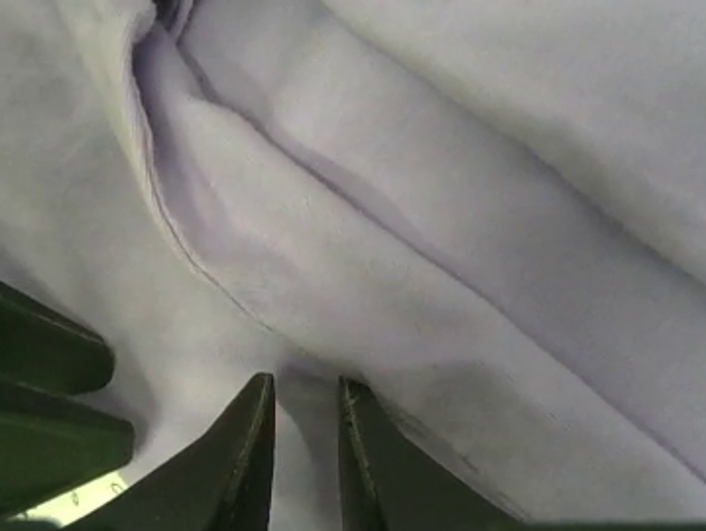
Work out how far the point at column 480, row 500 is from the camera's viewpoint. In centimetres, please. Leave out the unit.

8.7

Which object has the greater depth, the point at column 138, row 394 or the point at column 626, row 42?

point at column 138, row 394

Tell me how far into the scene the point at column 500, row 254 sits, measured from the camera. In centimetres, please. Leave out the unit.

14.0

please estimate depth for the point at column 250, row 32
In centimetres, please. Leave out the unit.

15.4

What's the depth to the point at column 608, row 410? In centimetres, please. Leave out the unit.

13.1

